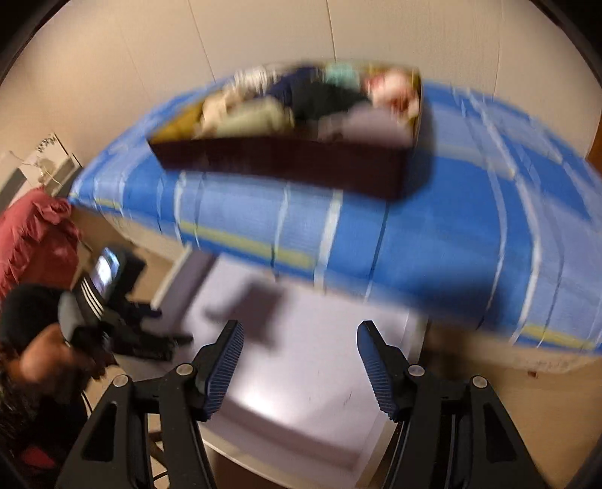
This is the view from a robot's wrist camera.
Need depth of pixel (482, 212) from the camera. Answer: About 144 mm.
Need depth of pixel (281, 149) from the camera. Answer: About 159 mm.
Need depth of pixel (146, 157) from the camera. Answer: About 294 mm.
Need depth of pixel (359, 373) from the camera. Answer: About 338 mm.
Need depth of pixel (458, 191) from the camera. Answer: About 159 mm.
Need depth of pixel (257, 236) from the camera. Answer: About 195 mm.
